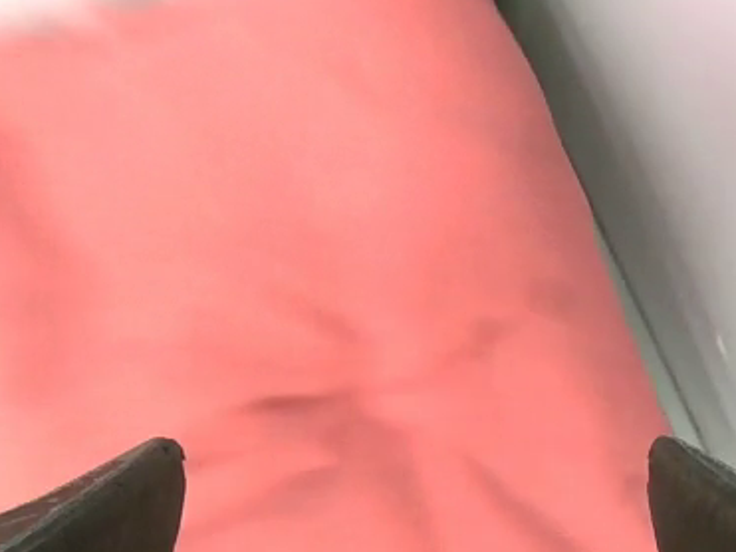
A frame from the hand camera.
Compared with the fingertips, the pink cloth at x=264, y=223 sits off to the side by 5.4 centimetres left.
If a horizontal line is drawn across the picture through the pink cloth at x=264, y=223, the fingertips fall below it.
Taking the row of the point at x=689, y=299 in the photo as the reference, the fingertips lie below it.
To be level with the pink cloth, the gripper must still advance 12.6 centimetres.
